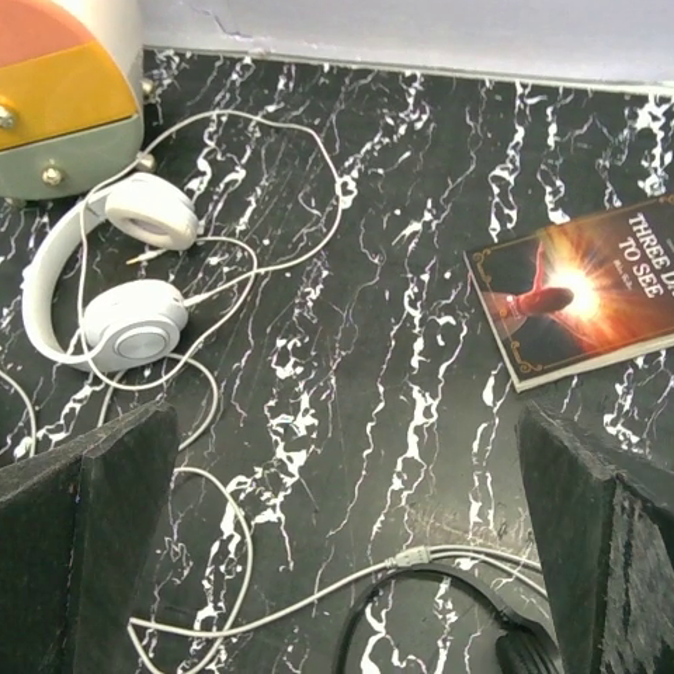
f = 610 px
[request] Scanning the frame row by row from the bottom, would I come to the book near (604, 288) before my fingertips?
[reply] No.
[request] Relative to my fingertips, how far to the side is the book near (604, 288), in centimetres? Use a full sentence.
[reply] The left/right gap between the gripper fingers and the book near (604, 288) measures 21.2 centimeters right.
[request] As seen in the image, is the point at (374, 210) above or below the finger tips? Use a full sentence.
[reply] In the image, the point at (374, 210) is above the finger tips.
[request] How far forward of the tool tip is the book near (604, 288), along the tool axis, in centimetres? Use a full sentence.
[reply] The remaining forward travel before the fingers are even with the book near (604, 288) is 29.3 centimeters.
